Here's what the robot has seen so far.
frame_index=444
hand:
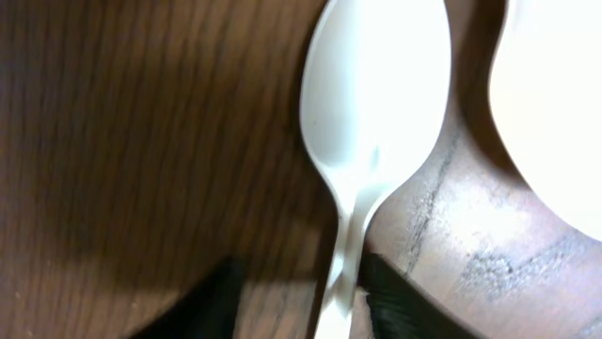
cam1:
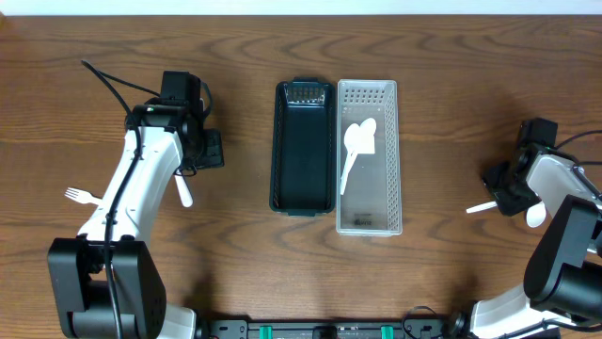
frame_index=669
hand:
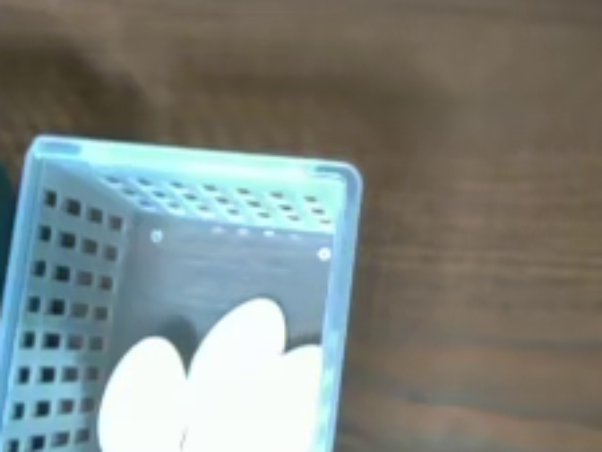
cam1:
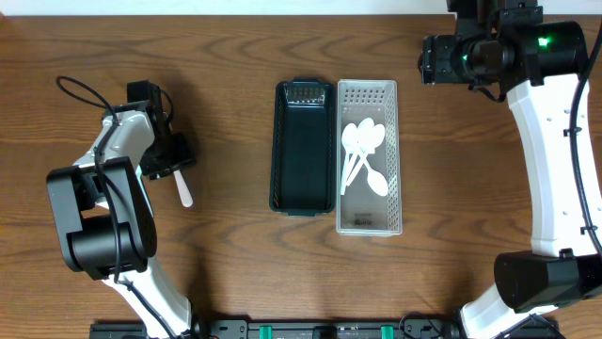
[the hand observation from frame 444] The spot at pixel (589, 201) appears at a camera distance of 8.4 cm.
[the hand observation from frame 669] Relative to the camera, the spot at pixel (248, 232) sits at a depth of 39.8 cm.
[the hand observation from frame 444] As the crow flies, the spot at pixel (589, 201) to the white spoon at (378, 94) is 6.7 cm.
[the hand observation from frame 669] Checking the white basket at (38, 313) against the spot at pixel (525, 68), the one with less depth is the white basket at (38, 313).
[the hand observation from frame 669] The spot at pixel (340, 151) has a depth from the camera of 39.9 cm.
